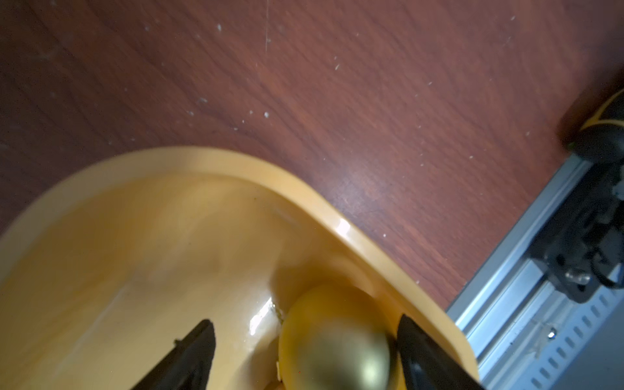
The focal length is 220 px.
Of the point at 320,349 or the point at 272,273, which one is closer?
the point at 320,349

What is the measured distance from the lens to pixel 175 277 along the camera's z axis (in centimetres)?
11.8

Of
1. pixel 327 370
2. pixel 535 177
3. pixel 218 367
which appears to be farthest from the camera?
pixel 535 177

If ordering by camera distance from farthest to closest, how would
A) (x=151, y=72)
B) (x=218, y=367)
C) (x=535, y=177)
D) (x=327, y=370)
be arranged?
(x=535, y=177), (x=218, y=367), (x=151, y=72), (x=327, y=370)

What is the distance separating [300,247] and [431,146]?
10.0 cm

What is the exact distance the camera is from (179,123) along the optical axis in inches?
4.24

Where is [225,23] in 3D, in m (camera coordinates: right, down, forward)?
(-0.039, -0.080, 0.105)

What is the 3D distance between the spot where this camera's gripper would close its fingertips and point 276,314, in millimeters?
44

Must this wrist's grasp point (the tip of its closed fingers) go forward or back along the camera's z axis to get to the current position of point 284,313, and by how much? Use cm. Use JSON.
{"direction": "forward", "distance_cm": 3.8}

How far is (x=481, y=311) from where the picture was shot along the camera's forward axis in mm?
166

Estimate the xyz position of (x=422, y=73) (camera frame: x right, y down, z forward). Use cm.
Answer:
(6.8, -7.0, 12.8)

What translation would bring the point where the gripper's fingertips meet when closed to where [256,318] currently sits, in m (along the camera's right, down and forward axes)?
(-0.030, 0.015, 0.035)

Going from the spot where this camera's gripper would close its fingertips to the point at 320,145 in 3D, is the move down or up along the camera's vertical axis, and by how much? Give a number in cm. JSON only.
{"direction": "up", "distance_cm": 8.0}

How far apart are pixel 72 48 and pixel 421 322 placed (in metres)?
0.180

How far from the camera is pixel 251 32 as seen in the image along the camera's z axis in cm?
10.7

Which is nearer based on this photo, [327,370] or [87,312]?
[327,370]

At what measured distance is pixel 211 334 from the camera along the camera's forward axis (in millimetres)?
91

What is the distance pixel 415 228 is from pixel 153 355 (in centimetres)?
17.2

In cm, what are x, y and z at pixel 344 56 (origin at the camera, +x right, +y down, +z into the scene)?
(2.0, -7.3, 11.8)

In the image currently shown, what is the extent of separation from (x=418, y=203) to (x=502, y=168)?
0.067 meters

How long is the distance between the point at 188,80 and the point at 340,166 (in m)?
0.087

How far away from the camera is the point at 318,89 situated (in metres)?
0.118

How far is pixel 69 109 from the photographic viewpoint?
9.8 cm

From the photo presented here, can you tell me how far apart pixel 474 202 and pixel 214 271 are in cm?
17.3

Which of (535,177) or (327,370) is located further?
(535,177)

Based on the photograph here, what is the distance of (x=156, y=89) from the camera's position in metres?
0.104

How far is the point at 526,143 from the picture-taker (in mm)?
150
